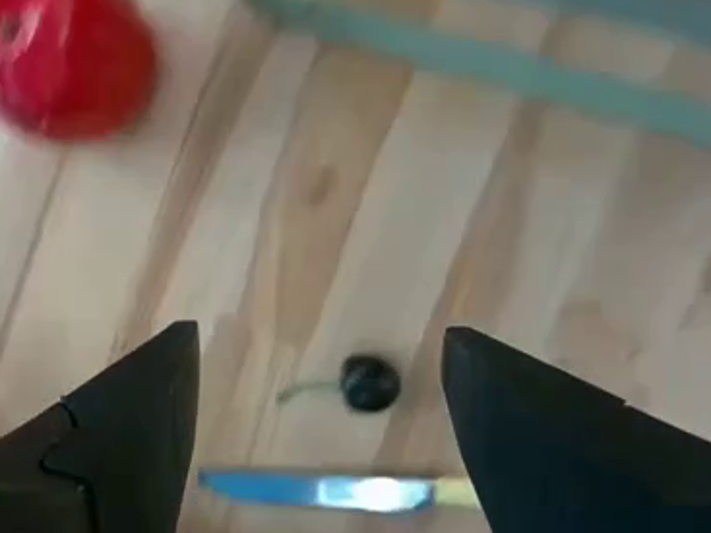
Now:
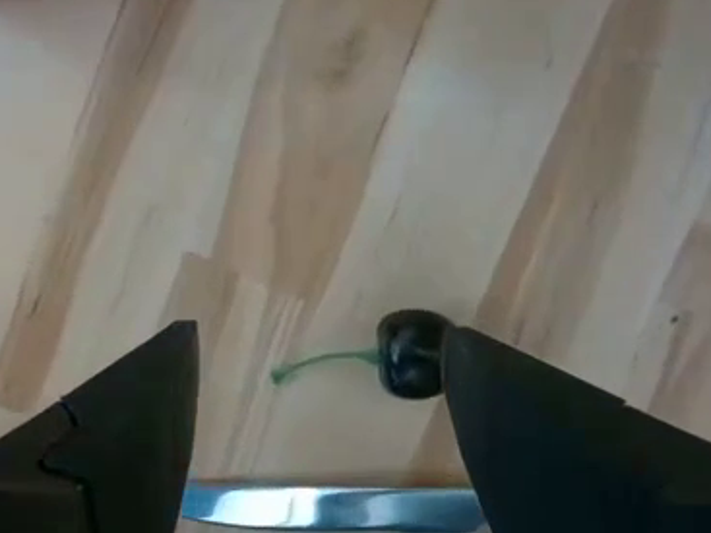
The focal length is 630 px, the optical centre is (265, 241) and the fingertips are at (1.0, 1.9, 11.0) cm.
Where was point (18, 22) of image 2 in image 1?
[113, 167]
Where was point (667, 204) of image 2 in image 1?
[545, 285]
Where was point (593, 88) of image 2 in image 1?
[489, 204]
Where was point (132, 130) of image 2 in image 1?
[185, 233]
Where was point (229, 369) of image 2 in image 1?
[249, 391]
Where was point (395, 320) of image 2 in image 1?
[352, 362]
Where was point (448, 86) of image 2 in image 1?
[391, 203]
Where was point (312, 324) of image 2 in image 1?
[302, 363]
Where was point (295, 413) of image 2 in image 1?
[292, 421]
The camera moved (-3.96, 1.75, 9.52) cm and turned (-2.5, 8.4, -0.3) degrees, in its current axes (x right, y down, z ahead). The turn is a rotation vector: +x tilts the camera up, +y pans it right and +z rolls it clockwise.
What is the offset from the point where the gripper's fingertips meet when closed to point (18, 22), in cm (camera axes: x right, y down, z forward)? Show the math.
In image 1: (113, 167)
Lens distortion: small
Without the rotation = (113, 167) rotated by (2.5, -8.4, 0.3) degrees = (10, 134)
Disparity in y = 134 - 22 = 112 px
Pixels from centre = 134 - 241 = -107 px
Depth = (focal length * move down - pixels from centre * move ahead) / disparity = (630 * 1.75 - (-107) * 9.52) / 112 = (1102.5 - (-1018.64)) / 112 = 2121.14 / 112 = 18.9 cm
Right of the camera = (x - centre x) * depth / focal length = (18 - 265) * 18.9 / 630 = -7.4 cm
Down from the camera = (y - centre y) * depth / focal length = (22 - 241) * 18.9 / 630 = -6.6 cm
From the fingertips = (right, down, depth) - fingertips = (-7.4, -6.6, 18.9) - (1.0, 1.9, 11.0) = (-8.4, -8.5, 7.9) cm
Between the fingers? no
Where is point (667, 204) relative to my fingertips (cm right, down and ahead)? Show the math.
In image 1: (545, 285)
Lens distortion: small
Without the rotation = (545, 285) rotated by (2.5, -8.4, 0.3) degrees = (440, 257)
Disparity in x = 440 - 667 = -227 px
Pixels from centre = 440 - 265 = 175 px
Depth = (focal length * move right - pixels from centre * move ahead) / disparity = (630 * (-3.96) - 175 * 9.52) / (-227) = (-2494.8 - 1666) / (-227) = -4160.8 / (-227) = 18.3 cm
Right of the camera = (x - centre x) * depth / focal length = (667 - 265) * 18.3 / 630 = 11.7 cm
Down from the camera = (y - centre y) * depth / focal length = (204 - 241) * 18.3 / 630 = -1.1 cm
From the fingertips = (right, down, depth) - fingertips = (11.7, -1.1, 18.3) - (1.0, 1.9, 11.0) = (10.7, -3.0, 7.3) cm
Between the fingers? no
